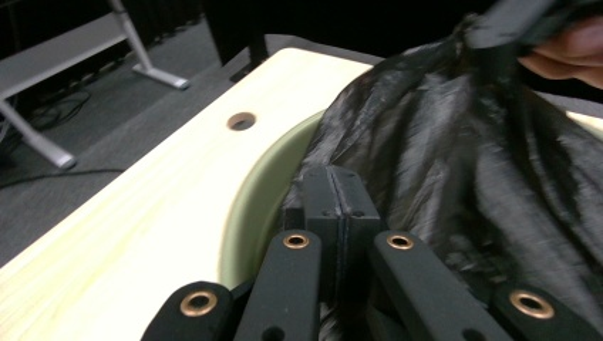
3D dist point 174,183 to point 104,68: 216.0 centimeters
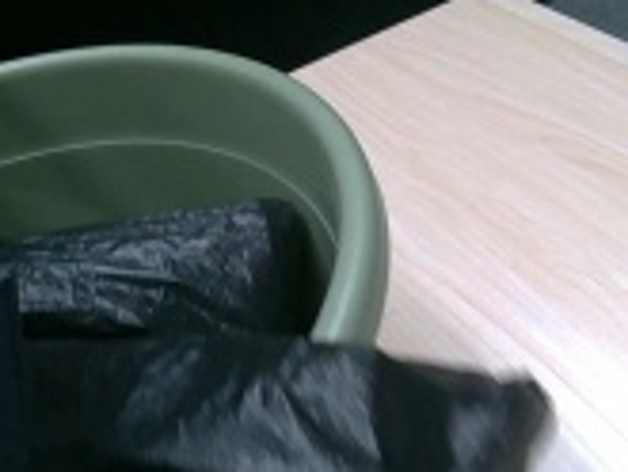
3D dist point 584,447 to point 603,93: 27.2 centimeters
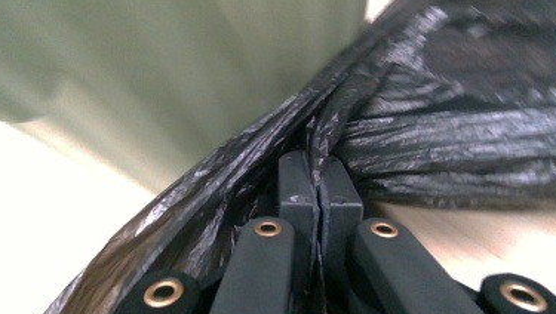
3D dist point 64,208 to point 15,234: 2.8 centimeters
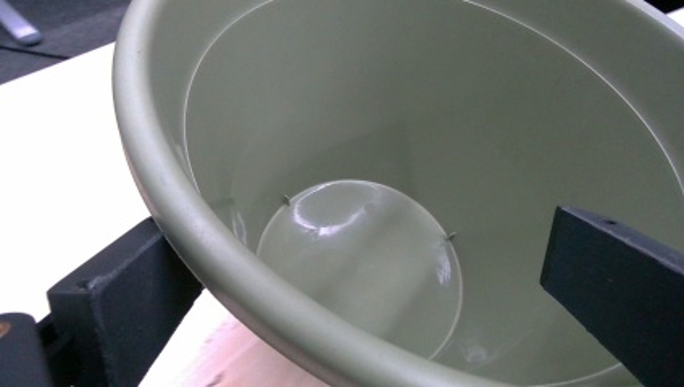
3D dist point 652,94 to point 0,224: 40.3 centimeters
